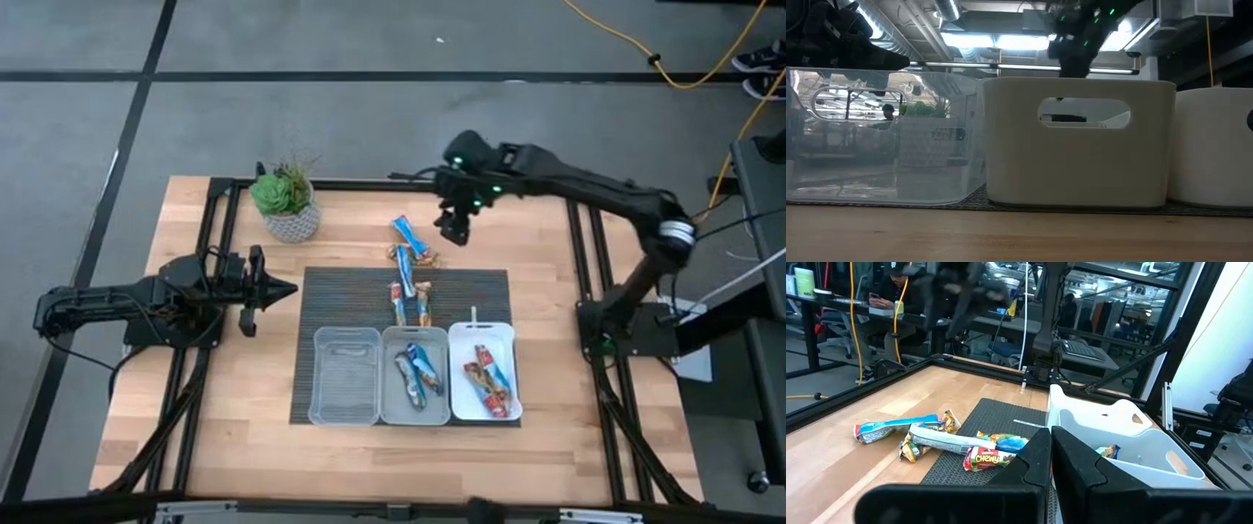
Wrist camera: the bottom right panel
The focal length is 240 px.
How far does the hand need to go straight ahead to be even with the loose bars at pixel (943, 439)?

About 23.0 centimeters along the axis.

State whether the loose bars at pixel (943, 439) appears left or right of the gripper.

Left for the loose bars at pixel (943, 439).

